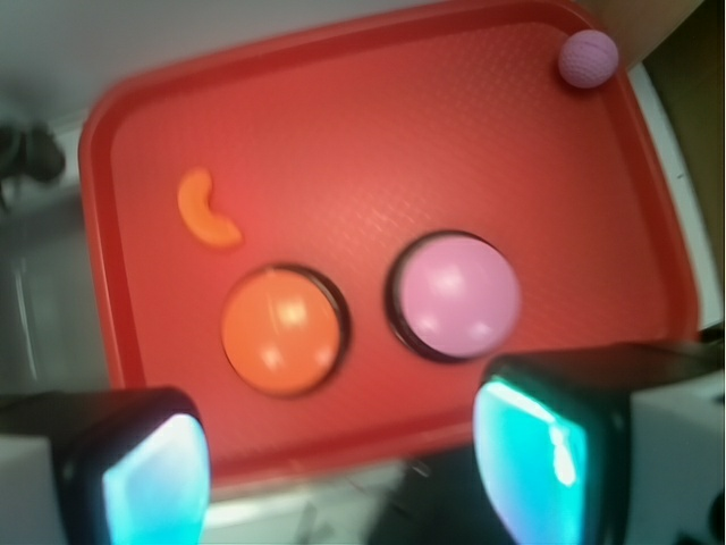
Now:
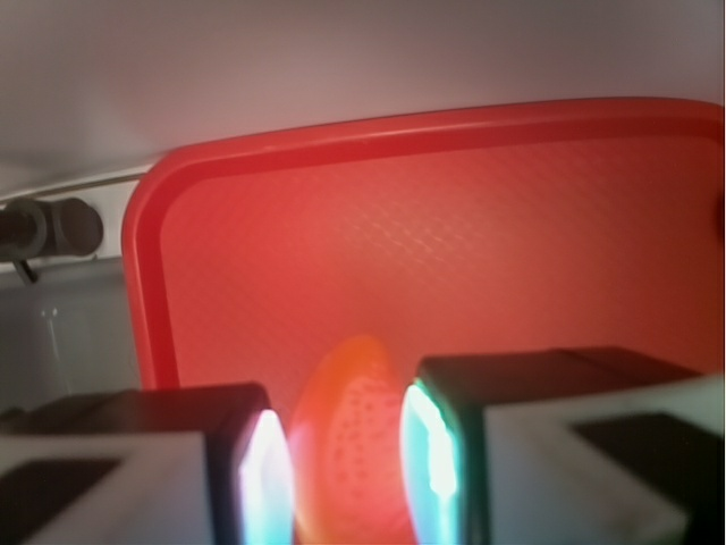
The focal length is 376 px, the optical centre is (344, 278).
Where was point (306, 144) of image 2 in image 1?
[224, 60]
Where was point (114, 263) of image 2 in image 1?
[74, 190]
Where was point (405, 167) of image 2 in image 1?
[306, 72]
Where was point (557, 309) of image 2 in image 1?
[449, 165]
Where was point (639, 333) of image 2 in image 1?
[527, 177]
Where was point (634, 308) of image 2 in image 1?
[517, 156]
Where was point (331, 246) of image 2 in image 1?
[253, 140]
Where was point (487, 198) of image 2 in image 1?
[374, 86]
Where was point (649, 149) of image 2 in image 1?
[499, 34]
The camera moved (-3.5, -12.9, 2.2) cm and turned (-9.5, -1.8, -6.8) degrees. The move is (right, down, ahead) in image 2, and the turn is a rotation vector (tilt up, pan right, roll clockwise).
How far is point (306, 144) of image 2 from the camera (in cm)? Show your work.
Match in image 1: (224, 60)
Lens distortion: too large to triangulate
Estimated depth ≈ 20.6 cm
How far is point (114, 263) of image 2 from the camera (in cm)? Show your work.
Match in image 1: (74, 190)
Lens distortion: too large to triangulate
Estimated depth ≈ 24.0 cm
